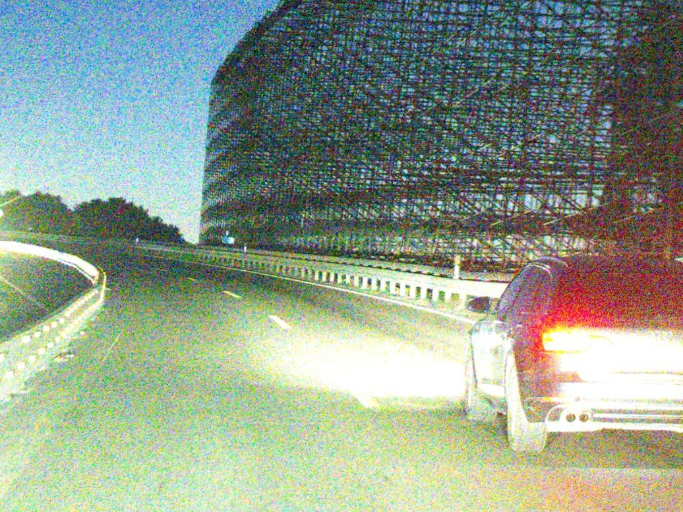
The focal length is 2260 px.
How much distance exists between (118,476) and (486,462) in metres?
2.85

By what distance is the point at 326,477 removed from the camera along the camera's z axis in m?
15.0

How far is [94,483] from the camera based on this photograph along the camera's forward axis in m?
14.2

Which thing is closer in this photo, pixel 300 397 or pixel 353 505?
pixel 353 505

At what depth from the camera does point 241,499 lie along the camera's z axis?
44.2 feet

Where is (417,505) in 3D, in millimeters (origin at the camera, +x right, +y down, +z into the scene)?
(448, 1457, 13285)

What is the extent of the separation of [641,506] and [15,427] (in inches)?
244

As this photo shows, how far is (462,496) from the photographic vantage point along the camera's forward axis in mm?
13861

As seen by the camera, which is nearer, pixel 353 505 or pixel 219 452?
pixel 353 505

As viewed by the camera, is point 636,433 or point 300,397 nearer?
point 636,433

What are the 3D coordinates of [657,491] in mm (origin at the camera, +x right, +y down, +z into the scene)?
(2035, 1502, 14576)

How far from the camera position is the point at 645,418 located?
14640mm

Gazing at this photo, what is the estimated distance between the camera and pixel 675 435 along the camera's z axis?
574 inches

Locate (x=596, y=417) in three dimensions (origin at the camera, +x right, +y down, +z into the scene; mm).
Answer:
(1660, 1041, 14707)

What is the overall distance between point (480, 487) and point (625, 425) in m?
1.03

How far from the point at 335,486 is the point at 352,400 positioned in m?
7.33

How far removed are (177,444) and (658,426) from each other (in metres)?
3.97

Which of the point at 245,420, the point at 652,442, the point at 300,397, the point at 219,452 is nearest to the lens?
the point at 652,442

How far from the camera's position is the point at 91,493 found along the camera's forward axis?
13.7m

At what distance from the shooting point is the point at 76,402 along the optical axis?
20.7 m

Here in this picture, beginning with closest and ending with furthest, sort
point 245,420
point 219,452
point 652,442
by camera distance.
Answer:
1. point 652,442
2. point 219,452
3. point 245,420

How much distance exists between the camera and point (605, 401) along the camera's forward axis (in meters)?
14.6

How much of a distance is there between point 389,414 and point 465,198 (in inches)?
2193
